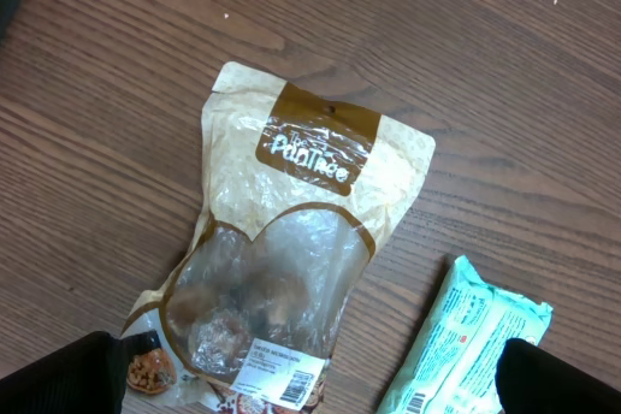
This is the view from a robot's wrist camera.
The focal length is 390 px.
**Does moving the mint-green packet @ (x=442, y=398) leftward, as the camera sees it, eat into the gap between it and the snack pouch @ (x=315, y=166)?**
yes

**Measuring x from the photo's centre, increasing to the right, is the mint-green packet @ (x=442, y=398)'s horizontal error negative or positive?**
positive

